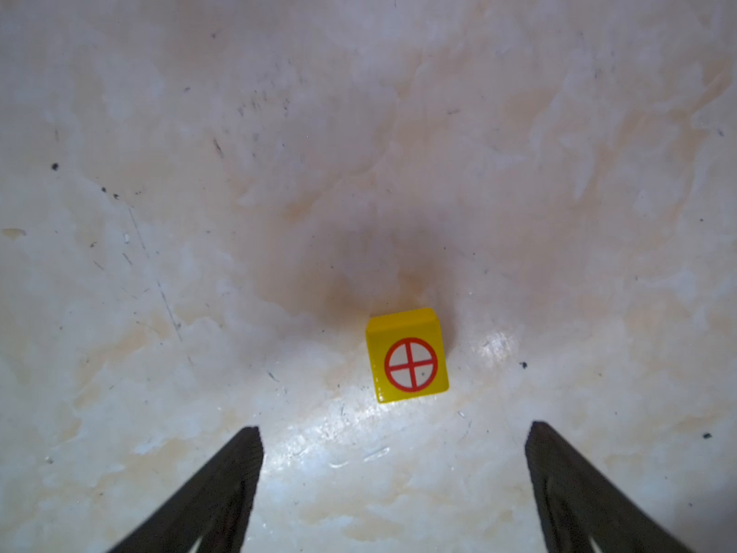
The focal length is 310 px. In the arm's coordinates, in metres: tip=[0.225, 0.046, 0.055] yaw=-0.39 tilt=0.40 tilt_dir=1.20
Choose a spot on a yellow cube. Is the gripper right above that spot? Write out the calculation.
Yellow cube: at (405, 342)
Going straight down, the gripper lands at: (388, 400)
Offset right in the image ~ 0.007 m
Offset up in the image ~ 0.022 m
Image right, in the arm's axes = (cos(yaw), sin(yaw)) = (cos(-0.39), sin(-0.39)) = (0.925, -0.380)
Image up, in the arm's axes = (-sin(yaw), cos(yaw)) = (0.380, 0.925)
Move = offset right * image right + offset up * image up = 0.007 * (0.925, -0.380) + 0.022 * (0.380, 0.925) = (0.015, 0.018) m
New position = tip + move = (0.225, 0.046) + (0.015, 0.018) = (0.240, 0.064) m
Distance to move = sqrt(0.015**2 + 0.018**2) = 0.023 m
Lined up (within 0.02 m)? 0.023 >= 0.02, so no
